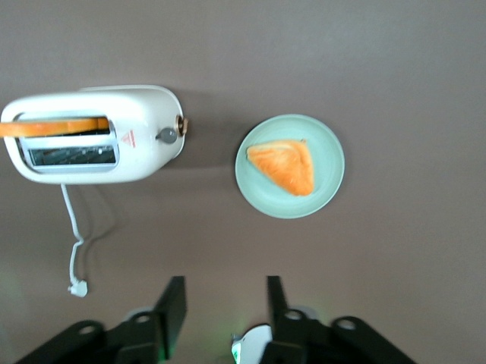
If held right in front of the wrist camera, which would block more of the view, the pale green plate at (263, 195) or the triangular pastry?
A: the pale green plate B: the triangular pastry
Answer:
A
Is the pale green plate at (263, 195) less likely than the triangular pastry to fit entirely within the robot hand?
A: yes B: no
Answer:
A
